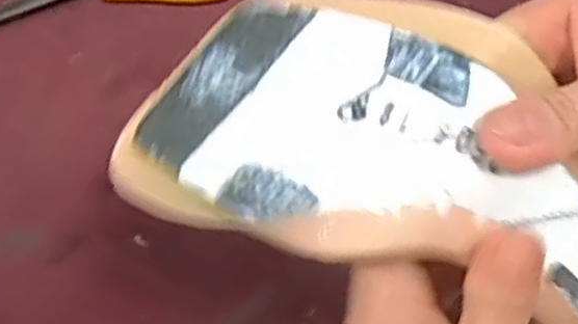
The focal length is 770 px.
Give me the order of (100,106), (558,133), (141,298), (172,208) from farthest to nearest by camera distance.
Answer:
(100,106) > (141,298) > (172,208) > (558,133)

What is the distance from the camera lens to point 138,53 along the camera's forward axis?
452 millimetres

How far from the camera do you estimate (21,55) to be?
456mm

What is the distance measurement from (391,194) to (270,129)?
0.158ft

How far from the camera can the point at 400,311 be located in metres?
0.238

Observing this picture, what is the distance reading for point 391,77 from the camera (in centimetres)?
25.0

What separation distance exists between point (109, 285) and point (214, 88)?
167 millimetres

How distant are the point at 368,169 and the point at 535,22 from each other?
79 mm

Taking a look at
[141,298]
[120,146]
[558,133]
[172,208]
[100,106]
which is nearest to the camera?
[558,133]

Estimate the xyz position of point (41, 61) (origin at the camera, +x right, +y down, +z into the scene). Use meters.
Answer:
(-0.138, -0.056, 0.453)

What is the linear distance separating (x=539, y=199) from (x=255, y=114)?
0.324 ft

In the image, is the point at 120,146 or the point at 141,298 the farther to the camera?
the point at 141,298

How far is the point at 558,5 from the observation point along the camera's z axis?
0.833 ft

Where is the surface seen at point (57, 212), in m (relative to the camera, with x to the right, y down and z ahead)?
(-0.119, 0.026, 0.417)

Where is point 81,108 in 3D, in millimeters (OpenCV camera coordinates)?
(-113, -29, 440)

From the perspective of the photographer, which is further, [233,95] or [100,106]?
[100,106]

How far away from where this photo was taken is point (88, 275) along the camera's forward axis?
401mm

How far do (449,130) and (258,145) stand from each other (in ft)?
0.204

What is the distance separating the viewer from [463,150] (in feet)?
0.773

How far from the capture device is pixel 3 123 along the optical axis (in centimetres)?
44.3

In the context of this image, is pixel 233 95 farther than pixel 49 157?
No

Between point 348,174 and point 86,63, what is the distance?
0.257 meters

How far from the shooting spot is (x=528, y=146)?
22.4 centimetres
